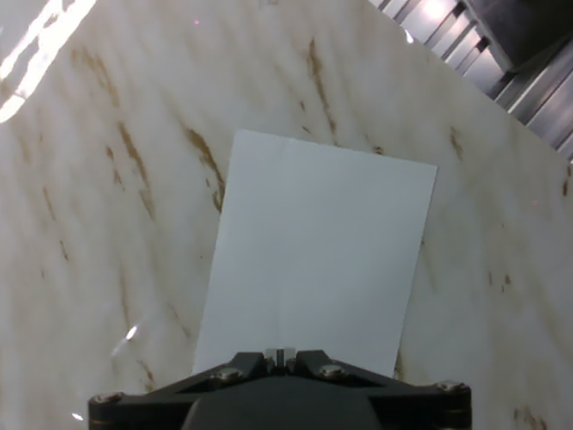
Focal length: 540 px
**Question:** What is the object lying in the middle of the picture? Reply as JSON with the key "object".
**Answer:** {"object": "sheet of white paper"}

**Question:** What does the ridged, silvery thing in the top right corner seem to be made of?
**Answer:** It seems to be made of metal.

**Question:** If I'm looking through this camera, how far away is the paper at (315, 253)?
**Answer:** The distance between the lens and the paper at (315, 253) is 56.2 cm.

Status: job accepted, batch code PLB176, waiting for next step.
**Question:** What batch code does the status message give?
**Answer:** The batch code is PLB176.

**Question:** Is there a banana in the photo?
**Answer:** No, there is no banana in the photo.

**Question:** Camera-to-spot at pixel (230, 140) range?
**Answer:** The spot at pixel (230, 140) appears at a camera distance of 55.9 cm.

